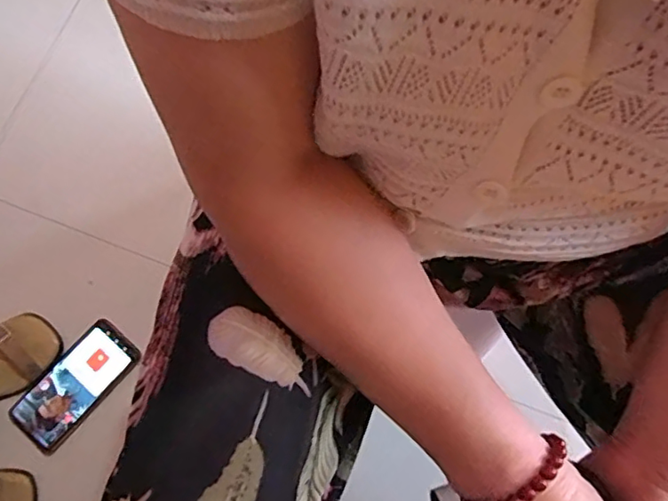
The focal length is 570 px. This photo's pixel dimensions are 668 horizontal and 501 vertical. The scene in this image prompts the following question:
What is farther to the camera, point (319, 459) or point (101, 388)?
point (101, 388)

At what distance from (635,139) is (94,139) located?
77.2 cm

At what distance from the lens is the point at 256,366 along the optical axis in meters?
0.291

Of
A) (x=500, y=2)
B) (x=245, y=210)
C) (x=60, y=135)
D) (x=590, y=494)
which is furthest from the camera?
(x=60, y=135)

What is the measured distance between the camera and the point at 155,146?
0.836 meters

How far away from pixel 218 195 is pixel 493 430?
187mm

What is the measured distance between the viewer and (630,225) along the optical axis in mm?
341

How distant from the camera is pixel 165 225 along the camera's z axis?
0.787 meters

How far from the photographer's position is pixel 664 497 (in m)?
0.360

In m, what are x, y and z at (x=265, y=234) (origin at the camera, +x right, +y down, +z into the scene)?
(-0.036, -0.008, 0.294)

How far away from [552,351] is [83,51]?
803mm

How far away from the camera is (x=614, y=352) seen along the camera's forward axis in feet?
1.351

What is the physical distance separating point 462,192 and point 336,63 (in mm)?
109

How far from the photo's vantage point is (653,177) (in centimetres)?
26.0

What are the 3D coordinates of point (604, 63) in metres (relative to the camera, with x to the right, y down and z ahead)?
(0.101, -0.070, 0.221)

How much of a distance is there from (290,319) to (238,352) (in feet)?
0.126

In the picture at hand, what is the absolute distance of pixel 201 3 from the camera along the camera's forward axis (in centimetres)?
17.5

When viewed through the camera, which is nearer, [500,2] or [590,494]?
[500,2]

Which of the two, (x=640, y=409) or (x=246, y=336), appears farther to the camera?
(x=640, y=409)

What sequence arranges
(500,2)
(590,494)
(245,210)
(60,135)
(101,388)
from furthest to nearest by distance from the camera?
(60,135) > (101,388) > (590,494) > (245,210) > (500,2)

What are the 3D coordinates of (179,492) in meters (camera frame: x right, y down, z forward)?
(-0.071, 0.112, 0.262)

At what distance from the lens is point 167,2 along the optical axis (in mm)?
176

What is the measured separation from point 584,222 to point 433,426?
14.3 cm
